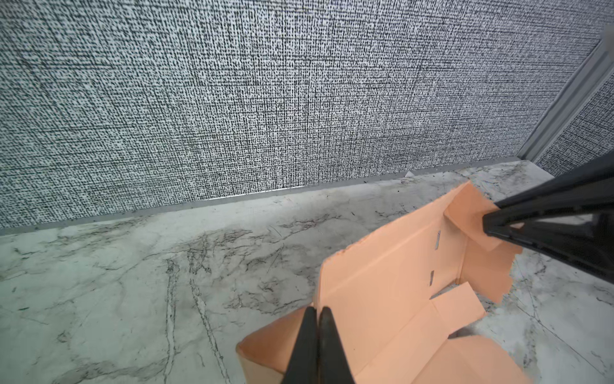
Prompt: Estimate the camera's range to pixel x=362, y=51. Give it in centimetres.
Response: Its depth is about 31.8 cm.

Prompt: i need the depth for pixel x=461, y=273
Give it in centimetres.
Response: Approximately 24.2 cm.

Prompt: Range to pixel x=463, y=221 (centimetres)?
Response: I'd estimate 17.7 cm.

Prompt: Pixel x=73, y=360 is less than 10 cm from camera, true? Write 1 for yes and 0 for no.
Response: 0

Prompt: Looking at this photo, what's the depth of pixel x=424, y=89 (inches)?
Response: Estimated at 15.2 in.

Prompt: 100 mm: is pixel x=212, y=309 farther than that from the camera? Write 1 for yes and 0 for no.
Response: 1

